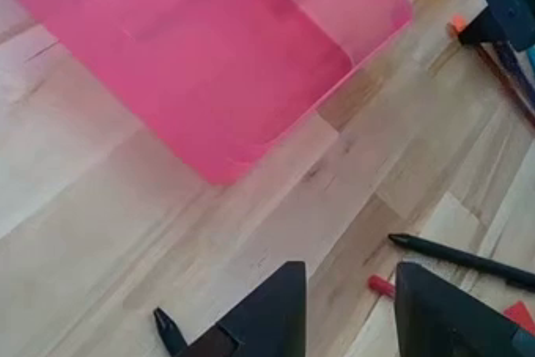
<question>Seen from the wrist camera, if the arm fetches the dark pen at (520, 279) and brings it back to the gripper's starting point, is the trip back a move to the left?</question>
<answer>yes</answer>
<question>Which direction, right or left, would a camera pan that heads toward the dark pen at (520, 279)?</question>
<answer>right</answer>
